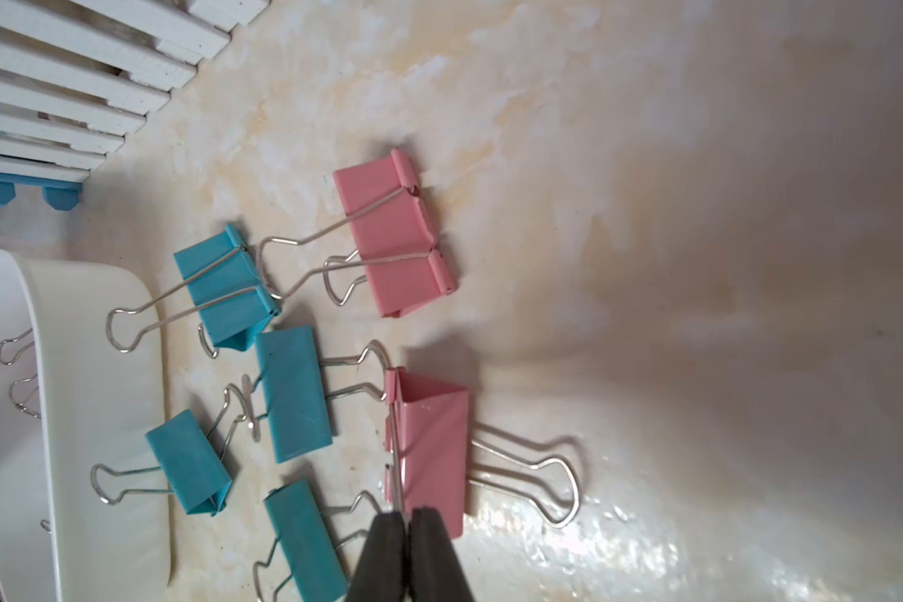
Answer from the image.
whats the distance gripper tips -> the pink clip
Answer in metres. 0.041 m.
